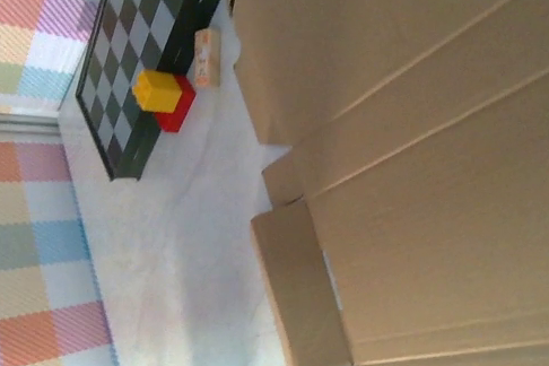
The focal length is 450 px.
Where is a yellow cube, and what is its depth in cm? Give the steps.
Position in the image: (157, 90)
Opposite edges: (132, 89), (180, 93)
Size in pixels = √((180 - 132)² + (93 - 89)²) = 48 px
True size ≈ 5.4 cm
Depth = focal length × true size / size in pixels = 450 × 5.4 / 48 = 50.6 cm
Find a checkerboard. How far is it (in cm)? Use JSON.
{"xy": [151, 11], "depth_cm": 50.3}
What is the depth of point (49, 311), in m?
0.81
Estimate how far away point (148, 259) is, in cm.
66.6
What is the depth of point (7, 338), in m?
0.76
